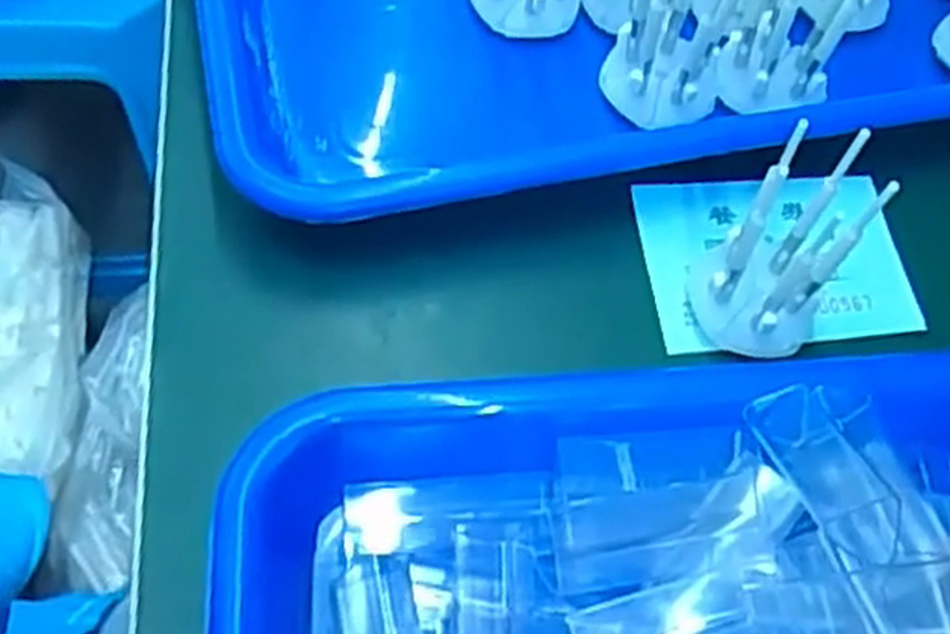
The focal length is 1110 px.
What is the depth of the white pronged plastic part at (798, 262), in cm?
31.5
